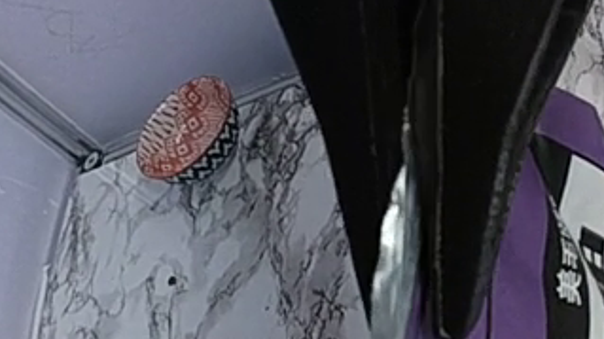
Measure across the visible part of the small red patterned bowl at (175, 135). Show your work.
Physical size ≈ 11.3 cm
Edge pixels: (147, 178), (230, 94)
Apparent size = √((230 - 147)² + (178 - 94)²) = 118 px
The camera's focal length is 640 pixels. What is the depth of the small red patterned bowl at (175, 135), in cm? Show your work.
Depth = focal length × physical size / apparent size = 640 × 11.3 / 118 = 61.3 cm
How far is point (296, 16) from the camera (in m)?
0.09
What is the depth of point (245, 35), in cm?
67.4
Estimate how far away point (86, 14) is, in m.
0.63
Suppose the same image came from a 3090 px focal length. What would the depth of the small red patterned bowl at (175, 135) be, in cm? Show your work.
Depth = focal length × physical size / apparent size = 3090 × 11.3 / 118 = 295.9 cm
